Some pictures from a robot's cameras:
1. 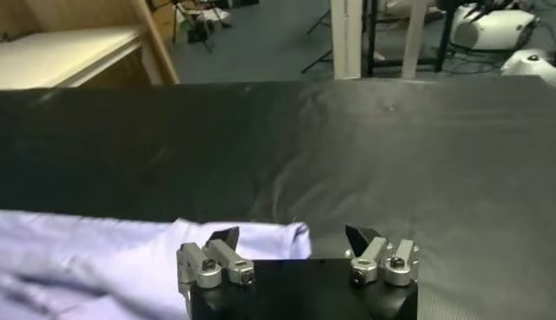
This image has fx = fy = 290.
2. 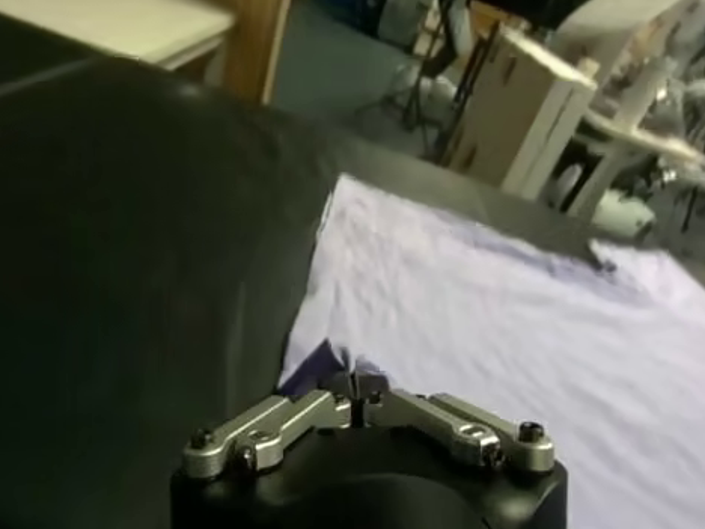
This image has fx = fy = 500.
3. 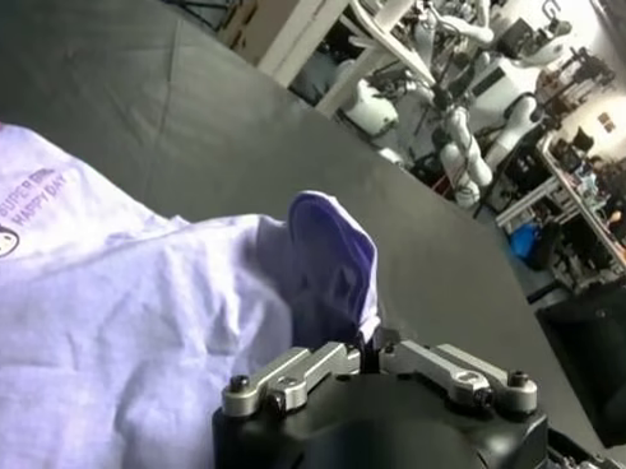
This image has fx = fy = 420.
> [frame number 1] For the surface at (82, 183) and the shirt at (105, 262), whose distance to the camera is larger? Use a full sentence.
When the surface at (82, 183) and the shirt at (105, 262) are compared by camera distance, the farther is the surface at (82, 183).
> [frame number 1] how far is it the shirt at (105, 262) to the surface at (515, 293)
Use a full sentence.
The distance of the shirt at (105, 262) from the surface at (515, 293) is about 394 millimeters.
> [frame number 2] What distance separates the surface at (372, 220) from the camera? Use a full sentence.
The distance from the camera to the surface at (372, 220) comes out to 502 millimeters.
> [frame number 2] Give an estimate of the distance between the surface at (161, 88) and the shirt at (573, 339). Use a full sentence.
Taking depth into account, the surface at (161, 88) and the shirt at (573, 339) are 539 millimeters apart.
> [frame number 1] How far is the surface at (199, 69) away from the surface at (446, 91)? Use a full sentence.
As the crow flies, the surface at (199, 69) to the surface at (446, 91) is 2794 millimeters.
